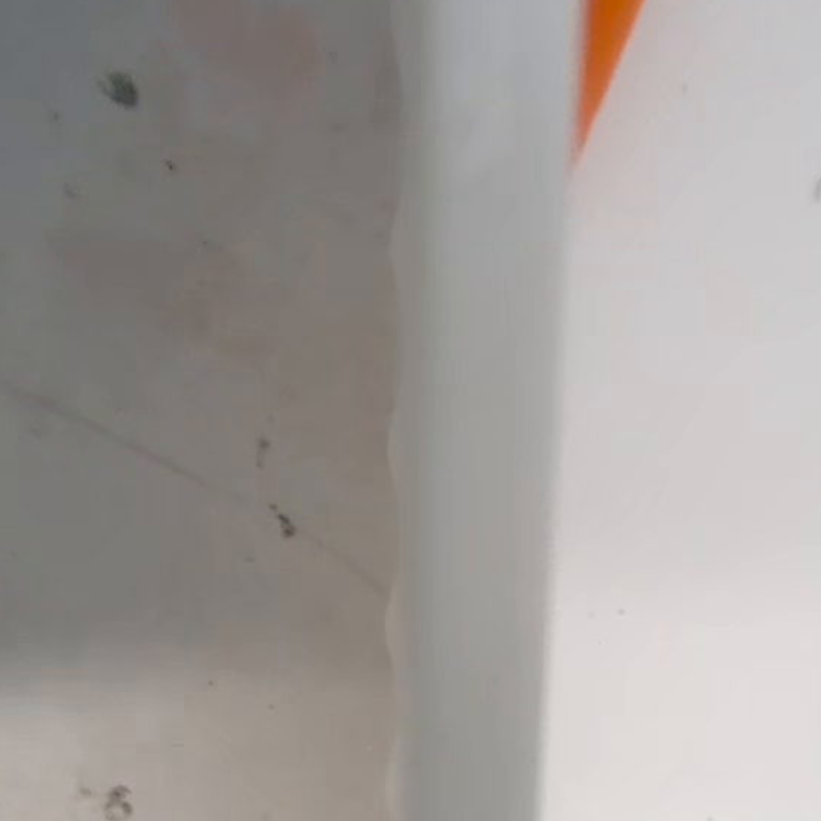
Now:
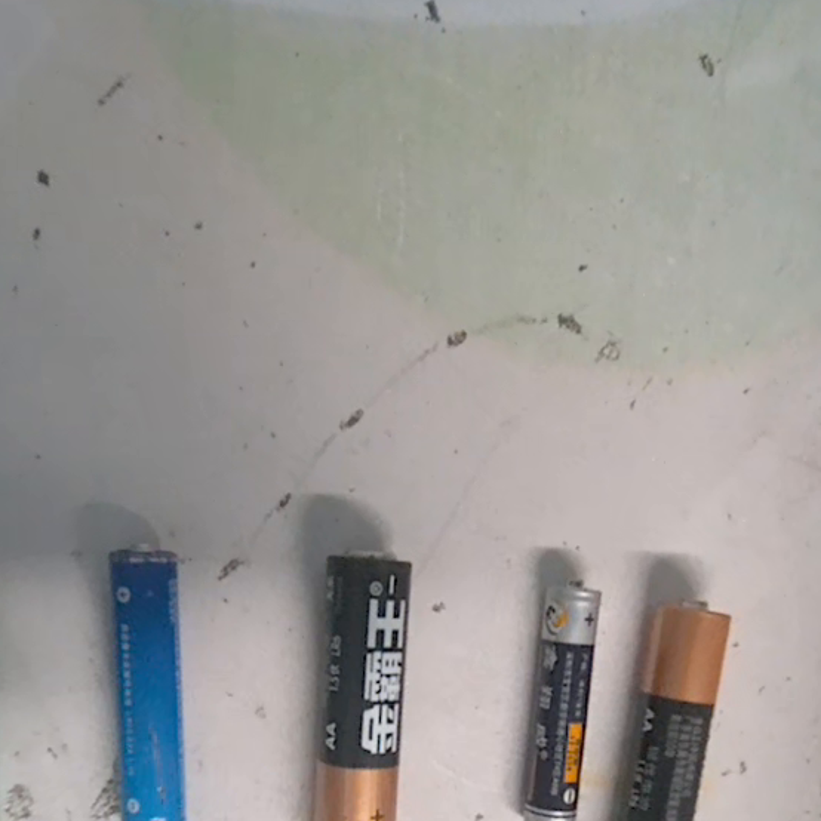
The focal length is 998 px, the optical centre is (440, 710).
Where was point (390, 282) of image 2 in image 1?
out of view
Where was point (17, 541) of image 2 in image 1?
out of view
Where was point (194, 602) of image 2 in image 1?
out of view
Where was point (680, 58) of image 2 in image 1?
out of view
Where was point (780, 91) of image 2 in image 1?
out of view
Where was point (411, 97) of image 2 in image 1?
out of view
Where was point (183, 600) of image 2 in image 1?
out of view
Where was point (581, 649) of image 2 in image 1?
out of view
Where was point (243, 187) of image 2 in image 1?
out of view
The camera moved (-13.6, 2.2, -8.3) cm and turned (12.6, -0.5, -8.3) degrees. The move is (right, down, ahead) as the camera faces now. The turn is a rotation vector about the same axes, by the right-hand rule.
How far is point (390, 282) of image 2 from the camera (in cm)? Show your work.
Same point in image 1: out of view, so can't triangulate
Depth by eye ≈ 16.5 cm
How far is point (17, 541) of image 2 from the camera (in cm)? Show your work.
Same point in image 1: out of view, so can't triangulate
Depth by eye ≈ 15.5 cm
